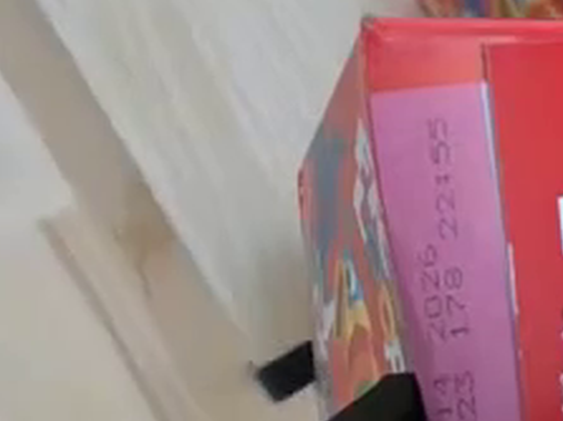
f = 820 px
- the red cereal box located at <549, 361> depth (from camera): 3.2 in
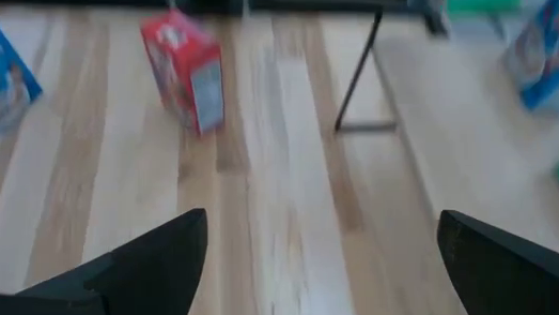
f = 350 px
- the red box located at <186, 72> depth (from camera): 13.2 in
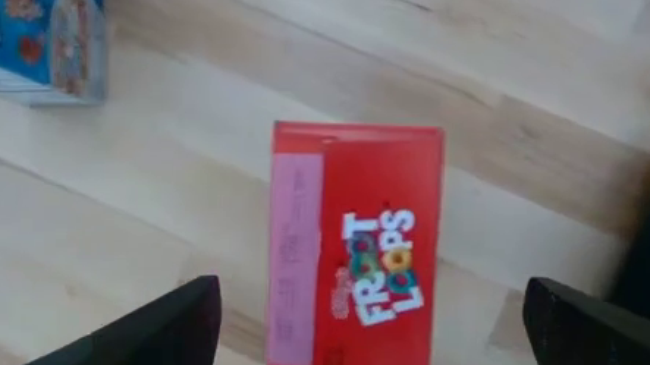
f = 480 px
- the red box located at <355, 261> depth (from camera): 4.7 in
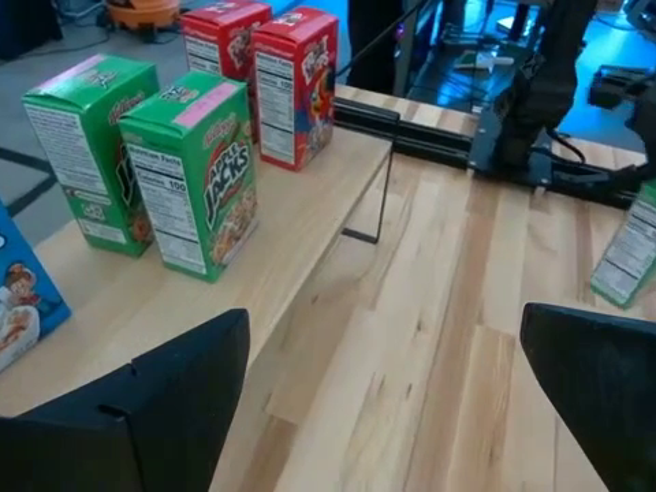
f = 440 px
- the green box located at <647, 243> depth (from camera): 15.0 in
